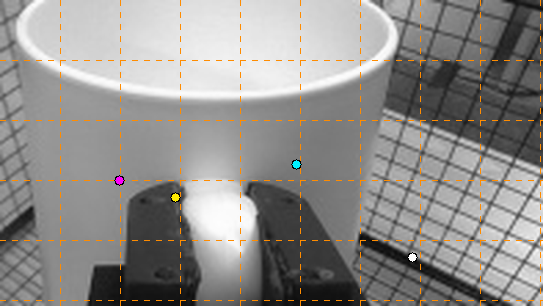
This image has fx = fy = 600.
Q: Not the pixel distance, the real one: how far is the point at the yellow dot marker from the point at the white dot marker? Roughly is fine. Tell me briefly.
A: Around 278 mm, point to point.
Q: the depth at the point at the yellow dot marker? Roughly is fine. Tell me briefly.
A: Roughly 91 mm from the viewpoint.
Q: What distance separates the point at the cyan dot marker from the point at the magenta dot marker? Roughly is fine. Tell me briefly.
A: About 29 mm.
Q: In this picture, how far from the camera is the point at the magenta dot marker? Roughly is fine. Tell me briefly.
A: Maybe 97 mm.
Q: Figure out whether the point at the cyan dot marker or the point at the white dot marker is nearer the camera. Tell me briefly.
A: Going with the point at the cyan dot marker.
